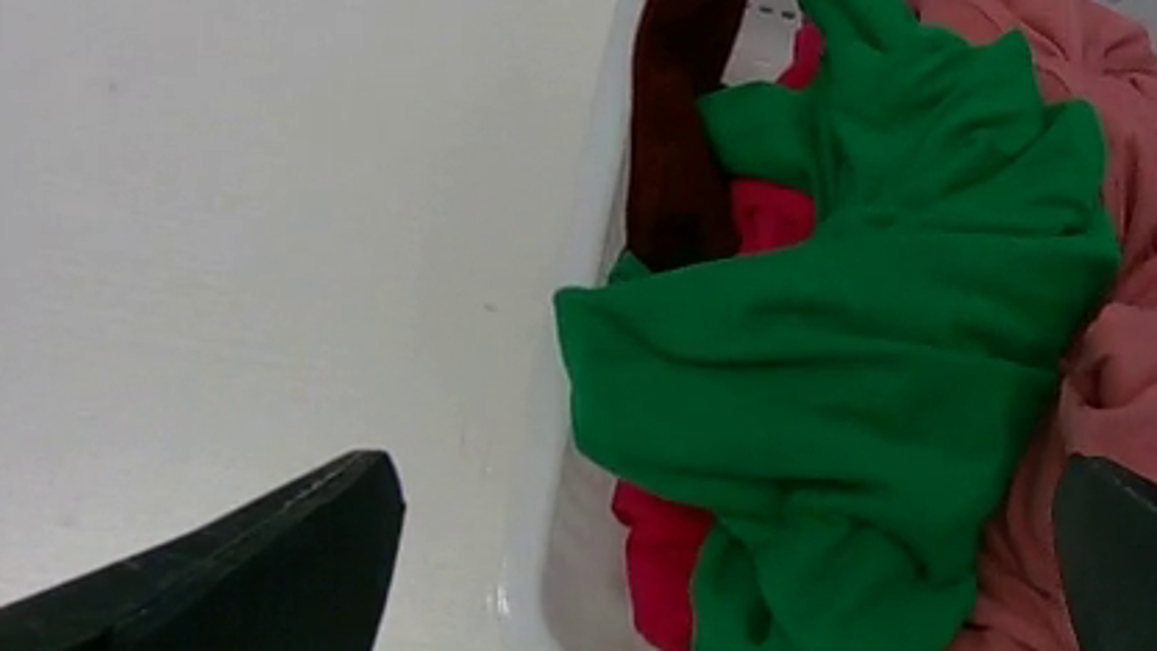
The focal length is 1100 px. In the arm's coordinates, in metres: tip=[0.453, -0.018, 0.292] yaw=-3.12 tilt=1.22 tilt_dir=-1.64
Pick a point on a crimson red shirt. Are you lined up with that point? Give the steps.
Crimson red shirt: at (668, 563)
Where the gripper would land if lowered vertically: (574, 612)
Offset right in the image ≈ 0.034 m
Offset up in the image ≈ 0.019 m
Image right, in the arm's axes = (cos(yaw), sin(yaw)) = (cos(-3.12), sin(-3.12)) = (-1.000, -0.022)
Image up, in the arm's axes = (-sin(yaw), cos(yaw)) = (0.022, -1.000)
Move = offset right × image right + offset up × image up = 0.034 × (-1.000, -0.022) + 0.019 × (0.022, -1.000) = (-0.034, -0.020) m
Target = tip + move = (0.453, -0.018) + (-0.034, -0.020) = (0.419, -0.038) m
Length of the move = √((-0.034)² + (-0.020)²) = 0.039 m
Lined up (within 0.02 m)? 0.039 ≥ 0.02, so no
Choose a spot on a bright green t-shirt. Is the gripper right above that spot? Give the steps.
Bright green t-shirt: at (885, 324)
Where the gripper would land if lowered vertically: (574, 612)
Offset right in the image ≈ 0.080 m
Offset up in the image ≈ 0.076 m
Image right, in the arm's axes = (cos(yaw), sin(yaw)) = (cos(-3.12), sin(-3.12)) = (-1.000, -0.022)
Image up, in the arm's axes = (-sin(yaw), cos(yaw)) = (0.022, -1.000)
Move = offset right × image right + offset up × image up = 0.080 × (-1.000, -0.022) + 0.076 × (0.022, -1.000) = (-0.078, -0.078) m
Target = tip + move = (0.453, -0.018) + (-0.078, -0.078) = (0.375, -0.096) m
Length of the move = √((-0.078)² + (-0.078)²) = 0.110 m
Lined up (within 0.02 m)? 0.110 ≥ 0.02, so no
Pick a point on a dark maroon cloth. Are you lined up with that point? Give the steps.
Dark maroon cloth: at (685, 73)
Where the gripper would land if lowered vertically: (574, 612)
Offset right in the image ≈ 0.030 m
Offset up in the image ≈ 0.190 m
Image right, in the arm's axes = (cos(yaw), sin(yaw)) = (cos(-3.12), sin(-3.12)) = (-1.000, -0.022)
Image up, in the arm's axes = (-sin(yaw), cos(yaw)) = (0.022, -1.000)
Move = offset right × image right + offset up × image up = 0.030 × (-1.000, -0.022) + 0.190 × (0.022, -1.000) = (-0.026, -0.191) m
Target = tip + move = (0.453, -0.018) + (-0.026, -0.191) = (0.427, -0.209) m
Length of the move = √((-0.026)² + (-0.191)²) = 0.193 m
Lined up (within 0.02 m)? 0.193 ≥ 0.02, so no
